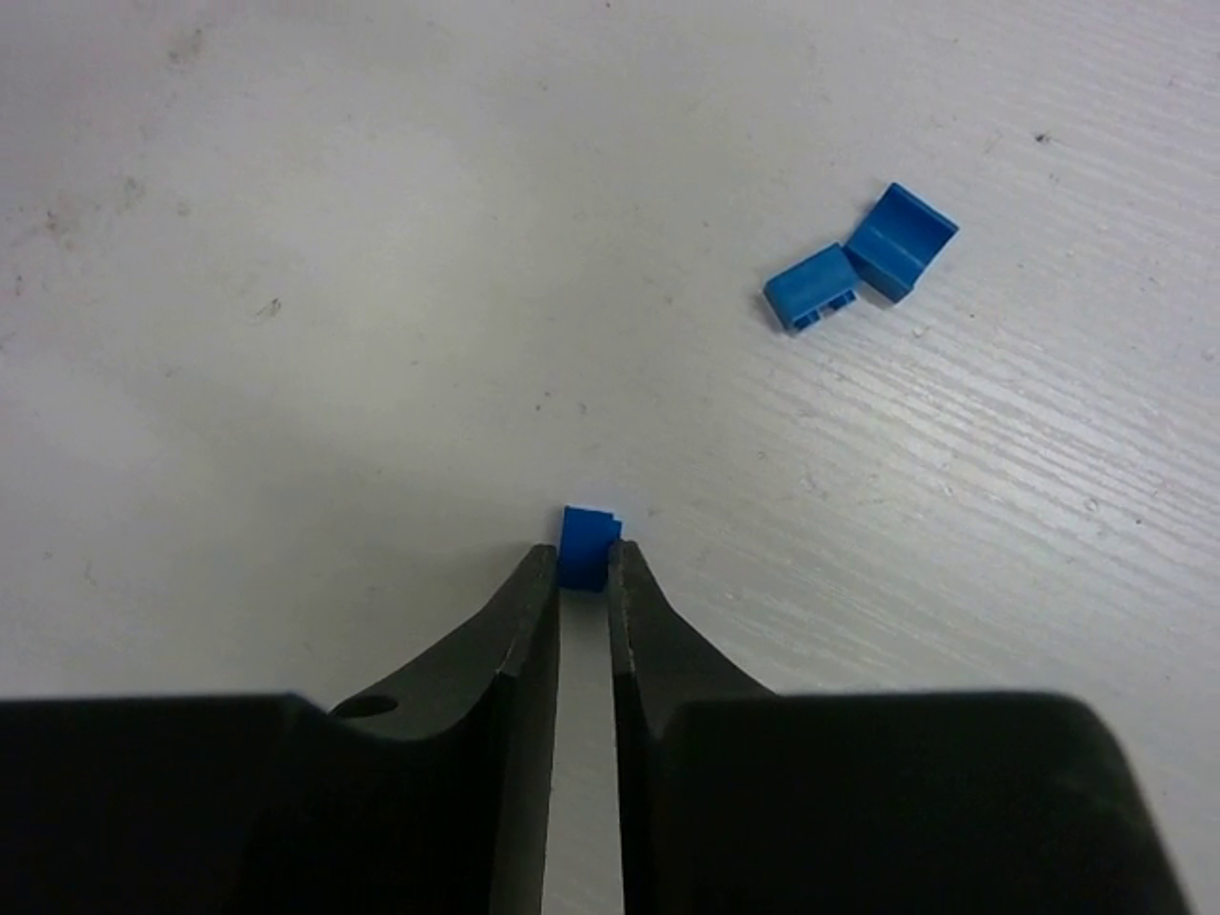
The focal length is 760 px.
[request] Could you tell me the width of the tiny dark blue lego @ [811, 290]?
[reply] Best guess: 11 mm.
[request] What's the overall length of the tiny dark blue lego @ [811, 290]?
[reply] It measures roughly 17 mm.
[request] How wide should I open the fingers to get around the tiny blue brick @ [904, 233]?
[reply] Best guess: 15 mm.
